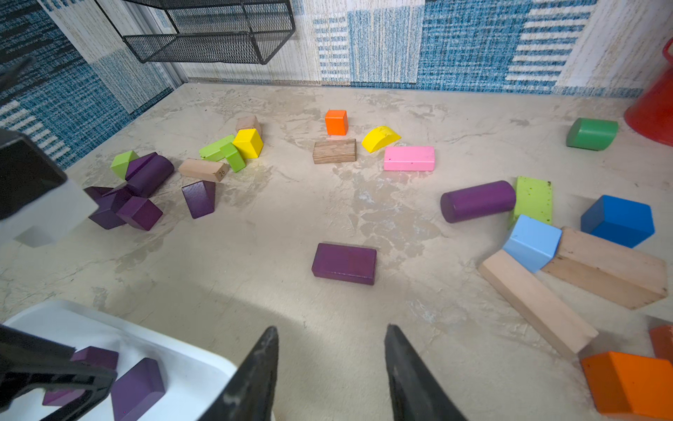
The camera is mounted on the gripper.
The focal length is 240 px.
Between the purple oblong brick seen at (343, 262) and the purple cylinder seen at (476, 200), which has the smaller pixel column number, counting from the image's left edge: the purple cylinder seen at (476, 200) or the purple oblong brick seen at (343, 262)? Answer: the purple oblong brick
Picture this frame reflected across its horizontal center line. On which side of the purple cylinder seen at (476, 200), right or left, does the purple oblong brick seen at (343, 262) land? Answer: left
